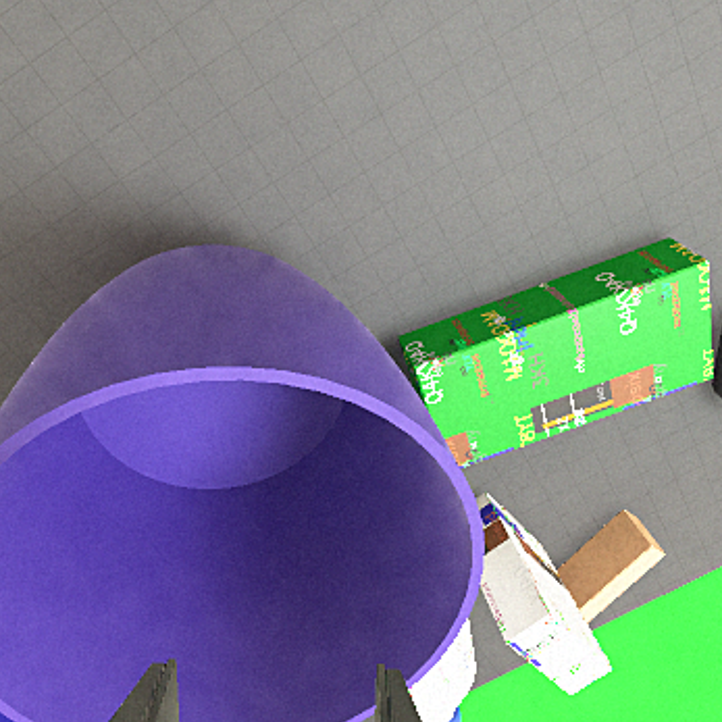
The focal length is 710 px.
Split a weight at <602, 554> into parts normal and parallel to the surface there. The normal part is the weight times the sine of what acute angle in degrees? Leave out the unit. 0
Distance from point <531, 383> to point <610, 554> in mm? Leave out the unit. 133
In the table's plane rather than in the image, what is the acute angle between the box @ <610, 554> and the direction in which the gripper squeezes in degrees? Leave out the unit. 53
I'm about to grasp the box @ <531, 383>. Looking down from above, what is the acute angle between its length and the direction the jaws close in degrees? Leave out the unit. 19
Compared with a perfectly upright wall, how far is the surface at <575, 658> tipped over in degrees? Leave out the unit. 90
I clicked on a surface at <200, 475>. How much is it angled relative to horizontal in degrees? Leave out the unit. 0
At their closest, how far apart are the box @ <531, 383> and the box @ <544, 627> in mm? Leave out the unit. 44
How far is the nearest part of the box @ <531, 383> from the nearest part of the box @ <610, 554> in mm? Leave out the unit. 88
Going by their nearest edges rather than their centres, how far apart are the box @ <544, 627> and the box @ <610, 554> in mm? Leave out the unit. 22
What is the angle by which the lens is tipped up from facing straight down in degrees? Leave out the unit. 32
